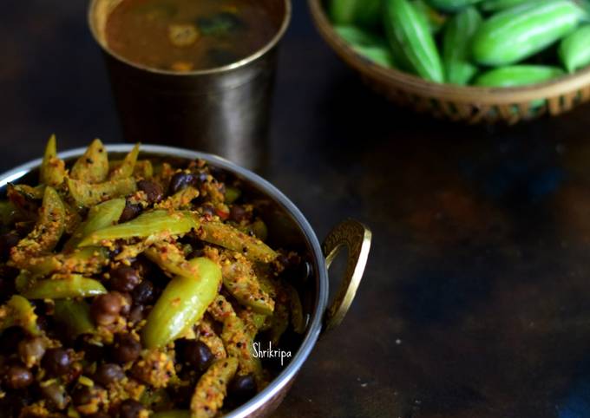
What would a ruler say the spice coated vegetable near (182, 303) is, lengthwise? 4 cm.
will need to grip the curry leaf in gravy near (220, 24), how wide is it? 1 cm.
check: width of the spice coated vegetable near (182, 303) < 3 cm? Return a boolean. True
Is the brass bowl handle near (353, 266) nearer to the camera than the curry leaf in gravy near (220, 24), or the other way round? The brass bowl handle.
